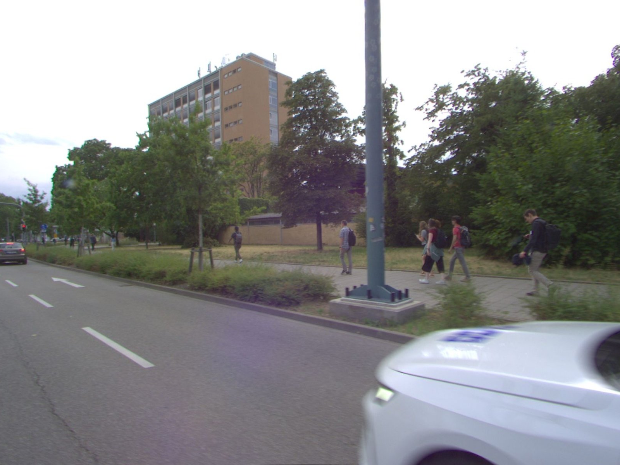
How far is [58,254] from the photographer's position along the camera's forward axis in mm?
24226

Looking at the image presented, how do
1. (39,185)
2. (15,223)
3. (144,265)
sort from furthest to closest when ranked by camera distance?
(15,223) → (39,185) → (144,265)

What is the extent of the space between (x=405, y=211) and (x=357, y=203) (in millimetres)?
7690

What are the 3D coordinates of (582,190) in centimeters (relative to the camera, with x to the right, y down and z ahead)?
(844, -124, 1191)

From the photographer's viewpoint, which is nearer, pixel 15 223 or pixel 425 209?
pixel 425 209

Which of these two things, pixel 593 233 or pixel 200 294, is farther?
pixel 593 233

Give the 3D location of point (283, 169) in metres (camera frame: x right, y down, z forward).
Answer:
(-1.65, -3.72, 23.29)

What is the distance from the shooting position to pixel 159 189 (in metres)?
37.1

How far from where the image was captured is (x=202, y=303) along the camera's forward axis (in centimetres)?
909

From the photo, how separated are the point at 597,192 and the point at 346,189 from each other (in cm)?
1352

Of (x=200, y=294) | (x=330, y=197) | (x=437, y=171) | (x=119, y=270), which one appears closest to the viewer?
(x=200, y=294)

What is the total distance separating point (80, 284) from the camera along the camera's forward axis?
13.4 meters

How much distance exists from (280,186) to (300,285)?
1533 cm

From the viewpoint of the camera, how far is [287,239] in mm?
39783

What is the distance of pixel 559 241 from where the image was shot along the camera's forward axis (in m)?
7.66

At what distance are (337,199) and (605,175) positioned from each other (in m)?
17.0

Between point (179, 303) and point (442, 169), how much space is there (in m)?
17.8

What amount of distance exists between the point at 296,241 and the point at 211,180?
90.8ft

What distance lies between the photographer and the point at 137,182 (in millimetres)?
32197

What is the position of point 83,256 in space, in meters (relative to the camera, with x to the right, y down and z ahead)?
(-12.85, 1.30, 21.38)

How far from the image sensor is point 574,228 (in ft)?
37.9

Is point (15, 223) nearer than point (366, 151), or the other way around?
point (366, 151)

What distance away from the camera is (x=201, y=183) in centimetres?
1134
